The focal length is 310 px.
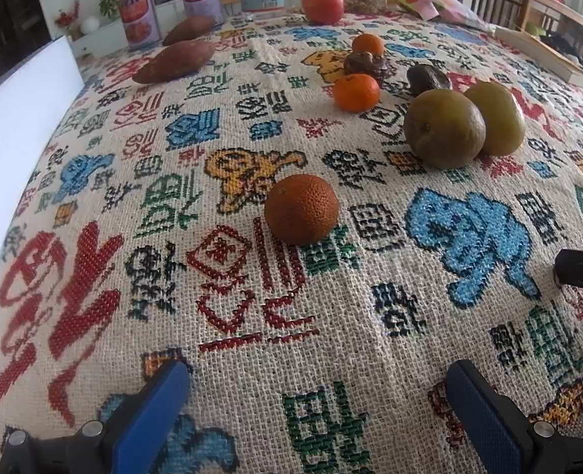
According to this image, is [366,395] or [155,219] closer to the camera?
[366,395]

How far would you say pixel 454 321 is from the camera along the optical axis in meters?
0.112

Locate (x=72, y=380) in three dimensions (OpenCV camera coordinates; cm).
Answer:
(-10.5, 6.2, 10.8)

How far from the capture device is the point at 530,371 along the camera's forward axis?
0.093 metres

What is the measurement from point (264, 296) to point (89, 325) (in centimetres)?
9.0

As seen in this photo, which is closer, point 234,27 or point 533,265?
point 533,265

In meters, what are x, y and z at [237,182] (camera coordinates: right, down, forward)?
(-0.031, -0.031, 0.172)

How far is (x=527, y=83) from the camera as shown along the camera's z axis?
0.274 m

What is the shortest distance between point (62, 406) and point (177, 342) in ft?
0.236

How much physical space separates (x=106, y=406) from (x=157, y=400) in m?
0.047

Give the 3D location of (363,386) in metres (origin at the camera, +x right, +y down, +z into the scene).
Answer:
(0.025, 0.053, 0.100)

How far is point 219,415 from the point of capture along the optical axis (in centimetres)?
9.8

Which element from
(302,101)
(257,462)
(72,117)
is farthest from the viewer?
(72,117)

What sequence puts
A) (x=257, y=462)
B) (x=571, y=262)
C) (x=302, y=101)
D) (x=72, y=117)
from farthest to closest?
(x=72, y=117), (x=302, y=101), (x=571, y=262), (x=257, y=462)

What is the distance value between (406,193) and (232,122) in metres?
0.134

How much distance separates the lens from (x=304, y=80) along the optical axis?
25.2 cm

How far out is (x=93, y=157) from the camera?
21.6cm

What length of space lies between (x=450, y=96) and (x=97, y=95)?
388 millimetres

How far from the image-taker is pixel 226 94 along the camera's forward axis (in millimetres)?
245

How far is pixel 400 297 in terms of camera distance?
0.399 feet

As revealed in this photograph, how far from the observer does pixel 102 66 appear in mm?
418

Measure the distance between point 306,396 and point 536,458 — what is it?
0.080 metres

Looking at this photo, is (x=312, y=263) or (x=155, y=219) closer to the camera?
(x=312, y=263)
